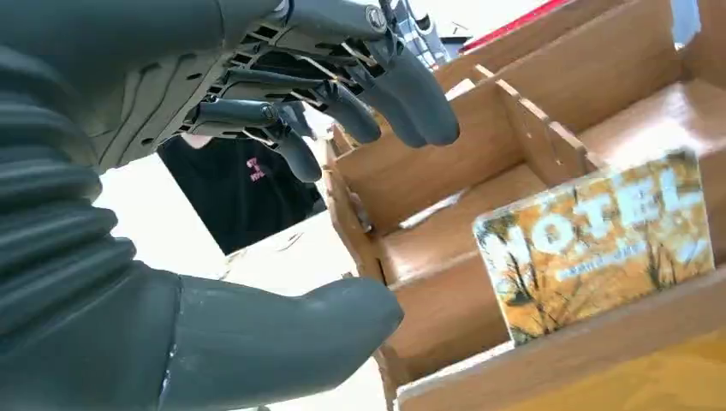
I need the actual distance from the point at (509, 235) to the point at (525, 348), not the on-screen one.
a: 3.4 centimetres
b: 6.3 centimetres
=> a
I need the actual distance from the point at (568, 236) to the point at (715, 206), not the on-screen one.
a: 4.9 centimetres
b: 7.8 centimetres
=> b
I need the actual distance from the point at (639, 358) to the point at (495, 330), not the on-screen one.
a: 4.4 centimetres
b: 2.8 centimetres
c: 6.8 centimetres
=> a
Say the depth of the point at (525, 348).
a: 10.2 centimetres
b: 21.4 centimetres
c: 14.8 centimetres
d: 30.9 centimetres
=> a
